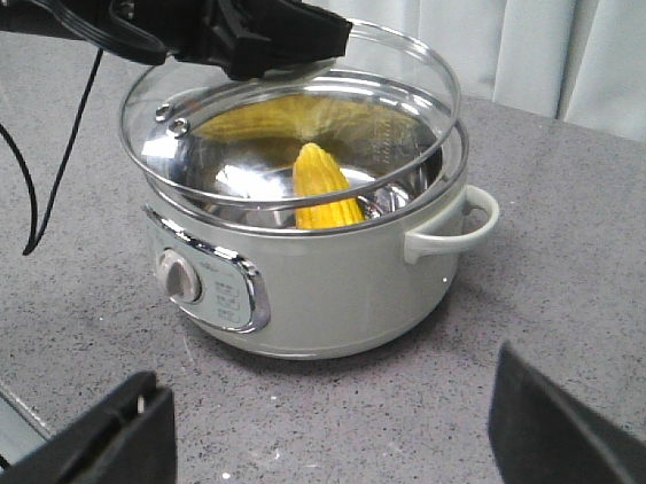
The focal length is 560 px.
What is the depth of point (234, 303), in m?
0.363
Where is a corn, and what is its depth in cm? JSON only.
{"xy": [317, 173], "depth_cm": 45.5}
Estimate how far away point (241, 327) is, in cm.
37.5
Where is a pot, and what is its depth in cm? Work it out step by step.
Location: (279, 289)
Edges: (149, 236), (466, 158)
Size in the image = √((466 − 149)² + (236 − 158)²) = 326 px
Physical size ≈ 22.3 cm
Distance = focal length × physical size / size in the image = 560 × 22.3 / 326 = 38.3 cm
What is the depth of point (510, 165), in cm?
63.0
